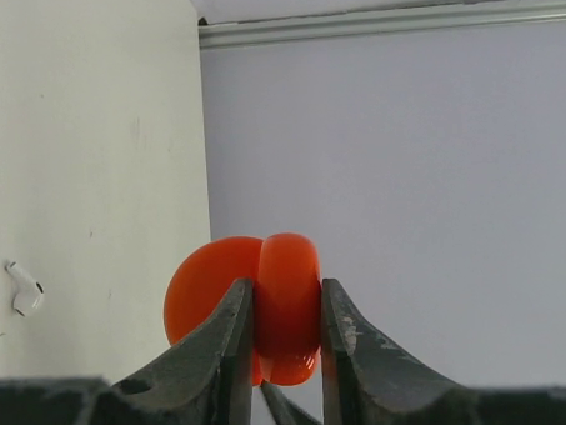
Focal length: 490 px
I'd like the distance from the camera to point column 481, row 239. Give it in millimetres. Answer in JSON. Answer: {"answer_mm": 791}
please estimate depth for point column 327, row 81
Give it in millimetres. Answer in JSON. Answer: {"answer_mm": 817}
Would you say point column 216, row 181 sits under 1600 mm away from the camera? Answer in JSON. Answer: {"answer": true}
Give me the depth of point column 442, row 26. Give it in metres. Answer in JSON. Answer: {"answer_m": 0.791}
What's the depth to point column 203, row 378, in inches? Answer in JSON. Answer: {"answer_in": 3.0}
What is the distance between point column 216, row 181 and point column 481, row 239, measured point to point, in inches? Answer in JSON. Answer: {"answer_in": 17.8}
